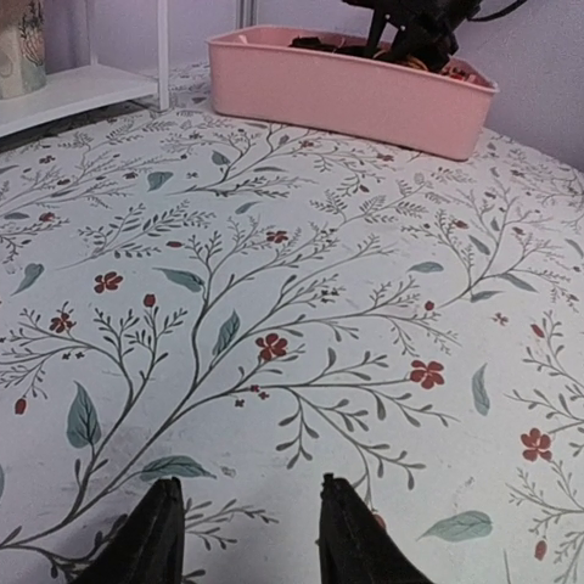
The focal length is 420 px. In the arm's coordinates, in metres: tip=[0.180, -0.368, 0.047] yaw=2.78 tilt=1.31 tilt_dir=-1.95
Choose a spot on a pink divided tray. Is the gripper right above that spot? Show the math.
Pink divided tray: at (263, 79)
Spot straight below the gripper: (244, 539)
Error right in the picture ≈ 0.011 m
Error up in the picture ≈ 0.389 m
Picture right, in the arm's axes = (cos(yaw), sin(yaw)) = (cos(2.78), sin(2.78)) = (-0.935, 0.354)
Picture up, in the arm's axes = (-sin(yaw), cos(yaw)) = (-0.354, -0.935)
Move = error right × picture right + error up × picture up = 0.011 × (-0.935, 0.354) + 0.389 × (-0.354, -0.935) = (-0.148, -0.360) m
New position = tip + move = (0.180, -0.368) + (-0.148, -0.360) = (0.032, -0.728) m
Length of the move = √((-0.148)² + (-0.360)²) = 0.389 m
Lined up (within 0.02 m)? 0.389 ≥ 0.02, so no
